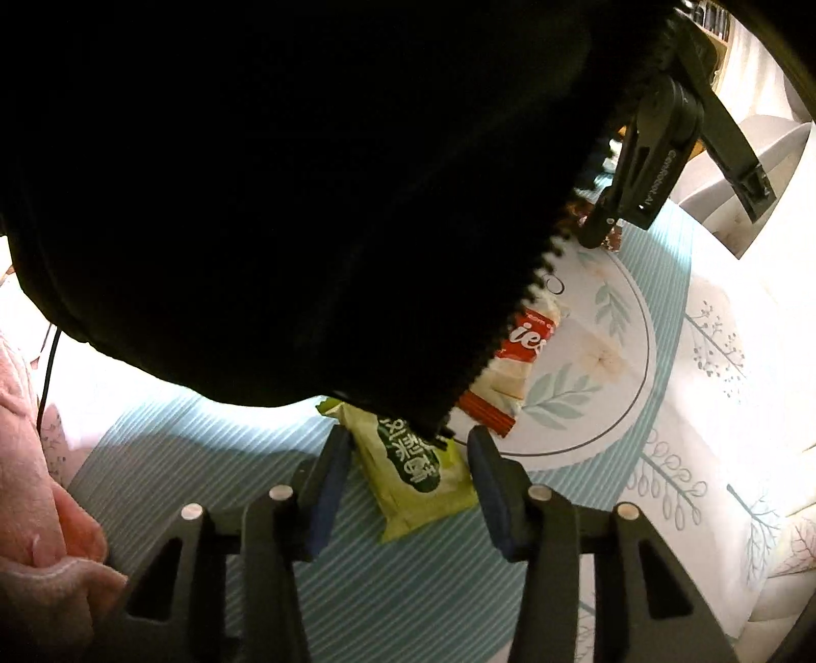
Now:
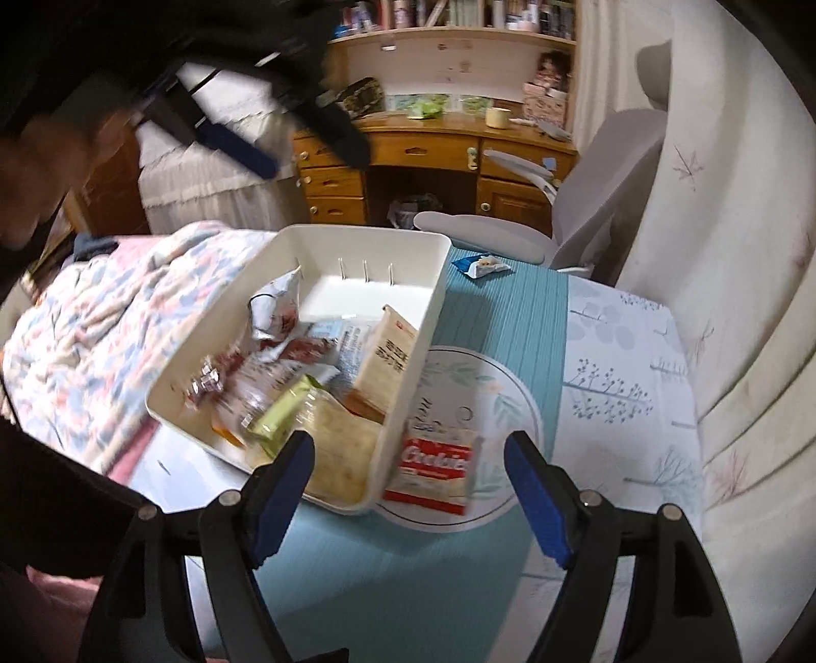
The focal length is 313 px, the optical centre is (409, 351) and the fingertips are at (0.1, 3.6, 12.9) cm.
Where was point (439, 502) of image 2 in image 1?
[481, 401]
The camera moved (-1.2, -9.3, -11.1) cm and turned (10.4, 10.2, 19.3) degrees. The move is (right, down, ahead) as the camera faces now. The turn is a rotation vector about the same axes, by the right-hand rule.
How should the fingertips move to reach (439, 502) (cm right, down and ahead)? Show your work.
In image 1: (481, 401)
Lens distortion: too large to triangulate
Estimated depth ~ 24.3 cm
Right of the camera ~ 2.5 cm
Down from the camera ~ 12.8 cm
From the fingertips = (right, down, depth) - fingertips = (2.5, 12.8, 24.3) - (0.1, 3.6, 12.9) = (2.4, 9.2, 11.4) cm
Between the fingers? no
